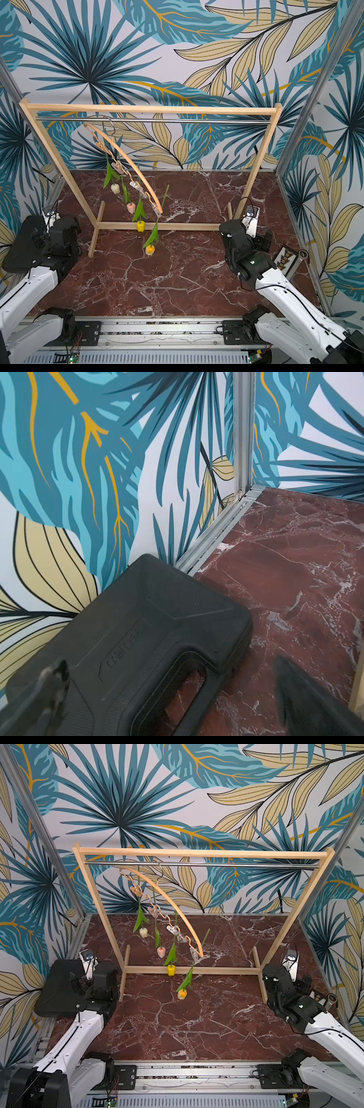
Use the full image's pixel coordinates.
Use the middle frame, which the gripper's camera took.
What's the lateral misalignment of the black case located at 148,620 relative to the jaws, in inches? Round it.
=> I'd say 1 in left.
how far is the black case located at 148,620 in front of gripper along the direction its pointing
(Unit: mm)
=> About 121 mm along the axis.
